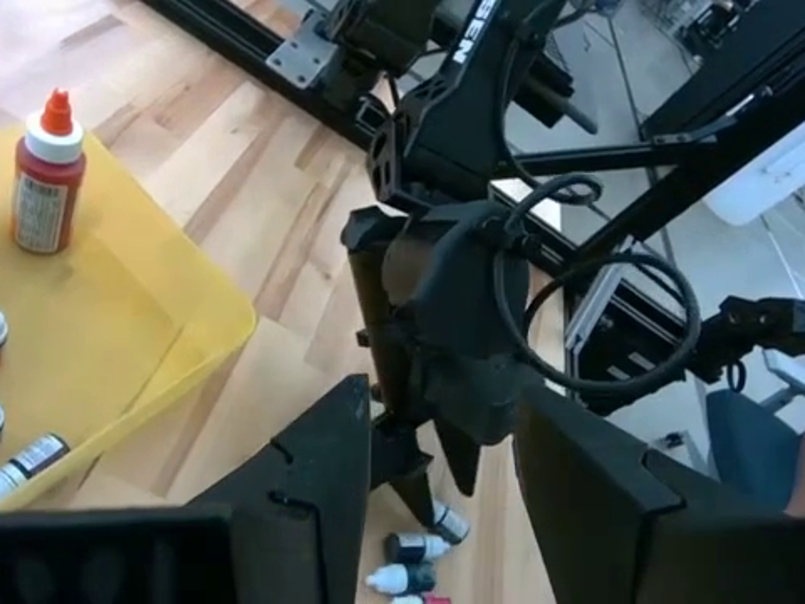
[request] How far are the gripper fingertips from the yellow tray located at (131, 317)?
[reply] Approx. 32.0cm
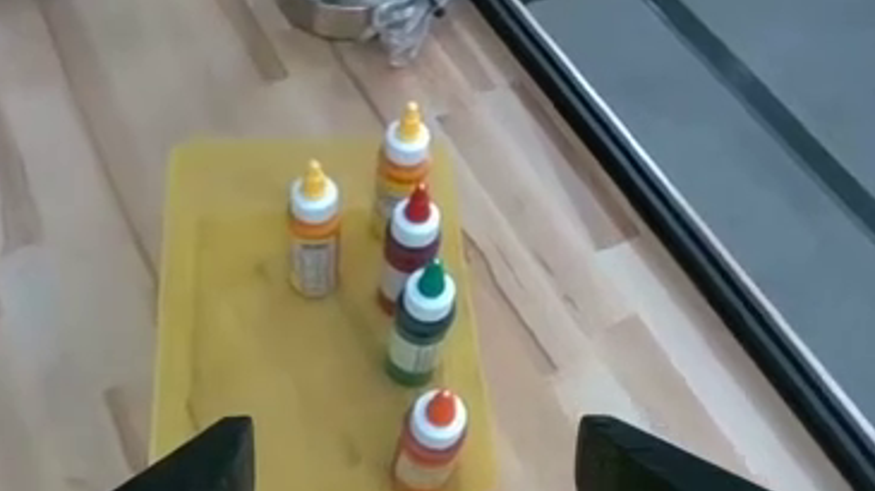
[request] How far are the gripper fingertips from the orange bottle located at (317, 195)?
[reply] Approx. 35.7cm
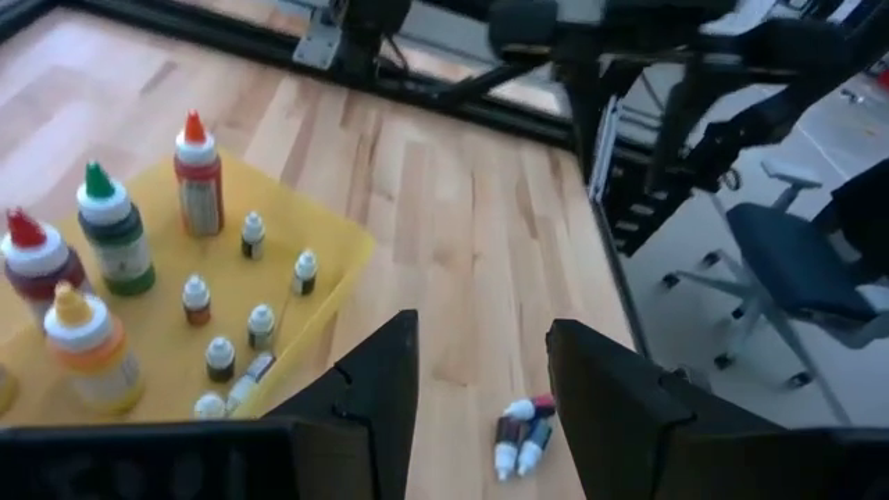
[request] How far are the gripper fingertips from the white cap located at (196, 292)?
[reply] Approx. 29.3cm
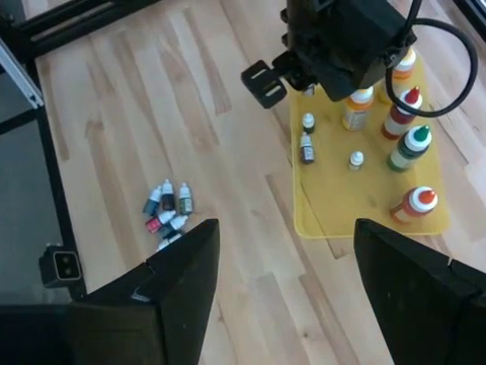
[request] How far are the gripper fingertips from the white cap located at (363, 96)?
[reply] Approx. 35.7cm
